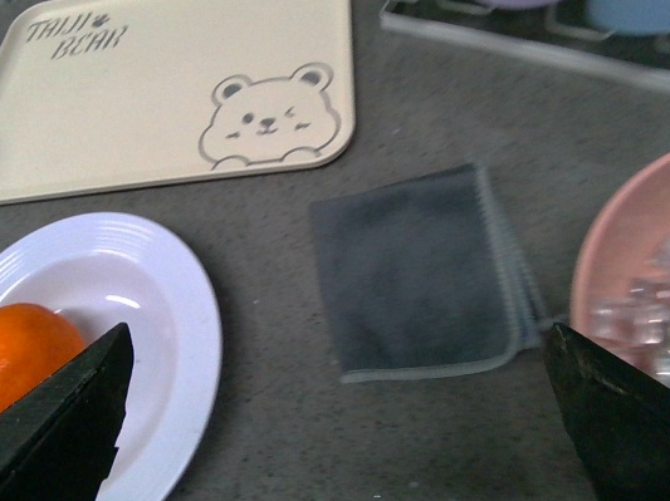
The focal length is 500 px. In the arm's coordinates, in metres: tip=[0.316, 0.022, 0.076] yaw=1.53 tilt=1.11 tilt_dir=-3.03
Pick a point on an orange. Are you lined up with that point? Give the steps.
Orange: pixel (14, 344)
Spot straight below the gripper: (415, 462)
Offset right in the picture ≈ -0.213 m
Offset up in the picture ≈ 0.057 m
Picture right, in the arm's axes = (cos(yaw), sin(yaw)) = (cos(1.53), sin(1.53)) = (0.041, 0.999)
Picture up, in the arm's axes = (-sin(yaw), cos(yaw)) = (-0.999, 0.041)
Move = offset right × picture right + offset up × picture up = -0.213 × (0.041, 0.999) + 0.057 × (-0.999, 0.041) = (-0.066, -0.210) m
Goal = tip + move = (0.316, 0.022) + (-0.066, -0.210) = (0.250, -0.188) m
Distance to move = √((-0.066)² + (-0.210)²) = 0.220 m
Lined up (within 0.02 m)? 0.220 ≥ 0.02, so no
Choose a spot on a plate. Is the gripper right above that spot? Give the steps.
Plate: pixel (106, 269)
Spot straight below the gripper: (415, 462)
Offset right in the picture ≈ -0.198 m
Offset up in the picture ≈ 0.126 m
Picture right, in the arm's axes = (cos(yaw), sin(yaw)) = (cos(1.53), sin(1.53)) = (0.041, 0.999)
Picture up, in the arm's axes = (-sin(yaw), cos(yaw)) = (-0.999, 0.041)
Move = offset right × picture right + offset up × picture up = -0.198 × (0.041, 0.999) + 0.126 × (-0.999, 0.041) = (-0.134, -0.193) m
Goal = tip + move = (0.316, 0.022) + (-0.134, -0.193) = (0.182, -0.171) m
Distance to move = √((-0.134)² + (-0.193)²) = 0.235 m
Lined up (within 0.02 m)? 0.235 ≥ 0.02, so no
